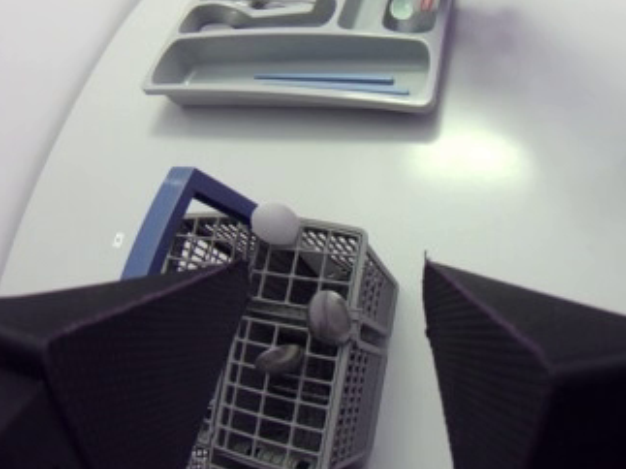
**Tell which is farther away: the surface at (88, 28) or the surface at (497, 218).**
The surface at (88, 28)

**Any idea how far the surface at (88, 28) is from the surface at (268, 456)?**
76.2 centimetres

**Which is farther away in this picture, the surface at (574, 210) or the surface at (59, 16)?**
The surface at (59, 16)

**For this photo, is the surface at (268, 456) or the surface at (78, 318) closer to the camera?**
The surface at (78, 318)

